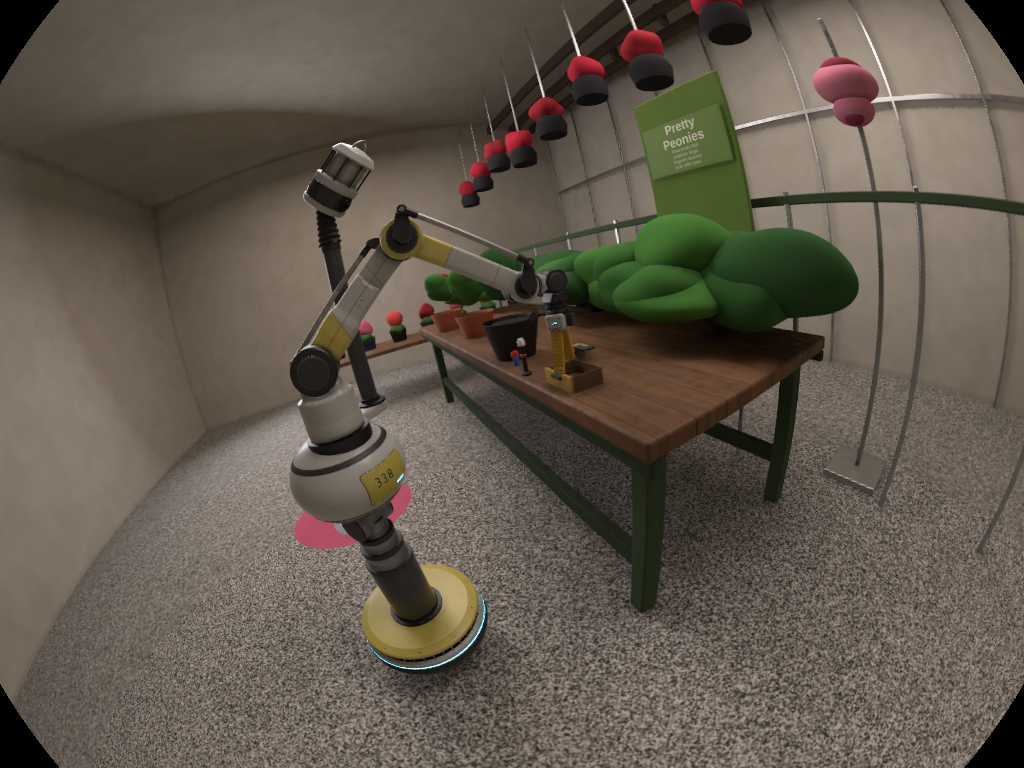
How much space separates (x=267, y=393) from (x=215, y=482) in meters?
2.84

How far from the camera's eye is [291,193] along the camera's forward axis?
4680mm

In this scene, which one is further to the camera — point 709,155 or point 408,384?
point 408,384

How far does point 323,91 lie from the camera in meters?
3.07

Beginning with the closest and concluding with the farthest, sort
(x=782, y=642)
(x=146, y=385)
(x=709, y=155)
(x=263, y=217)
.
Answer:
(x=782, y=642) → (x=709, y=155) → (x=146, y=385) → (x=263, y=217)

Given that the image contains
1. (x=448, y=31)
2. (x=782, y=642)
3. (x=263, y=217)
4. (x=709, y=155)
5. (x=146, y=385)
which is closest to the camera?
(x=782, y=642)

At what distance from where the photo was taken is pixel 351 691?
0.92 metres

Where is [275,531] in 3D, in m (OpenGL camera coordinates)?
(-1.661, -1.036, -1.982)

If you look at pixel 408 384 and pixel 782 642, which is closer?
pixel 782 642

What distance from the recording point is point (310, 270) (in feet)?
16.95

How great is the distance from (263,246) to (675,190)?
6073 millimetres

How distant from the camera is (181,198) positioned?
3.76 metres

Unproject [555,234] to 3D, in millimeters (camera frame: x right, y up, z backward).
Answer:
(879, 3020, -6766)

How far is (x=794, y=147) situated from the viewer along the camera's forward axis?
7.475 ft

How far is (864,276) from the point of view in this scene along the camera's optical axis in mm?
2139

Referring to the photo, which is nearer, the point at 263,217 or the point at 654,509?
the point at 654,509

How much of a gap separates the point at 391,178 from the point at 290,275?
7.928ft

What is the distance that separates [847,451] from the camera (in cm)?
147.7

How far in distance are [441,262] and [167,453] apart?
18.685ft

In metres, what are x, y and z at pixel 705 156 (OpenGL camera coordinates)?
(1.019, 1.198, -1.425)

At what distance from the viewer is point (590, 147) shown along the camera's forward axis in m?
5.14

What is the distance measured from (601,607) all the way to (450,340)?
1935mm

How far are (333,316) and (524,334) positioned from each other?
95.1 centimetres
